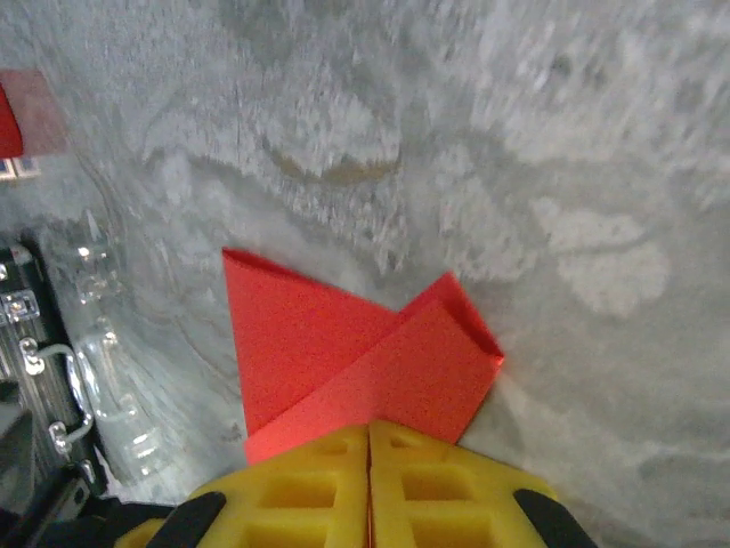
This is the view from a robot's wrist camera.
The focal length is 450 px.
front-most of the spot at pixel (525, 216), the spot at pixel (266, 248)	the spot at pixel (525, 216)
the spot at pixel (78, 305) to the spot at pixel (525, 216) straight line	39 cm
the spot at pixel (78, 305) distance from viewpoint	35 cm
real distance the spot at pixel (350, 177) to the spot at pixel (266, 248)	4 cm
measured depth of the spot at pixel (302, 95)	8 cm
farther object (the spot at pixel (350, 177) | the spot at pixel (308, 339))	the spot at pixel (308, 339)
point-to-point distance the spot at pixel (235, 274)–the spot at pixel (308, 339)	3 cm
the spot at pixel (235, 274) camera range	12 cm
